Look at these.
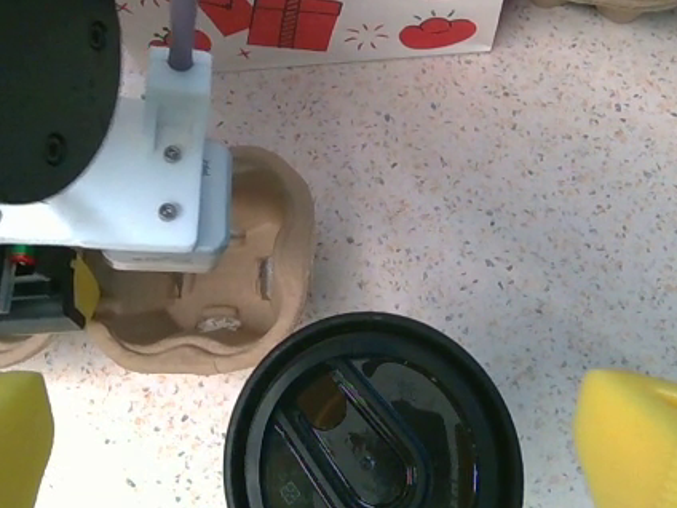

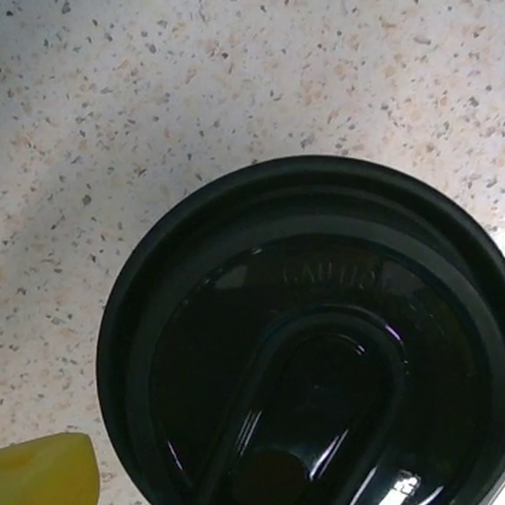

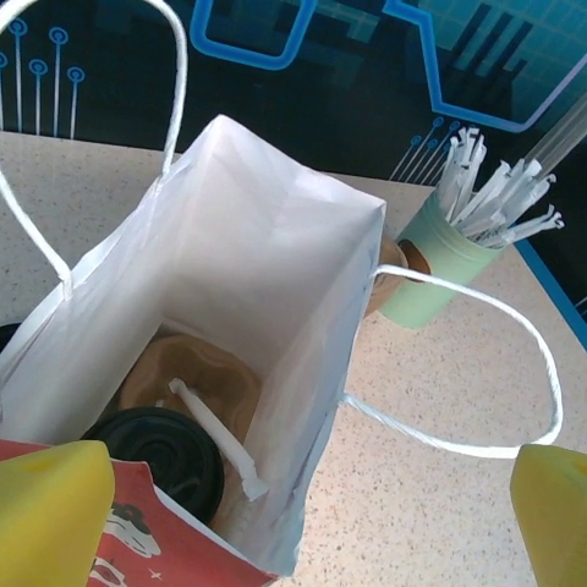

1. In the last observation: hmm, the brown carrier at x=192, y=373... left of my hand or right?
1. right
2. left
2
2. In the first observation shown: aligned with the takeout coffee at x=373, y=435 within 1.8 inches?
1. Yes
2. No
2
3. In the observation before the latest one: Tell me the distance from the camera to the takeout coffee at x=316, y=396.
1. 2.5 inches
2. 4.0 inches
2
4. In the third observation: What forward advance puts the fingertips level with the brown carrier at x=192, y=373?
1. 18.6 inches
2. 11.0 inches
2
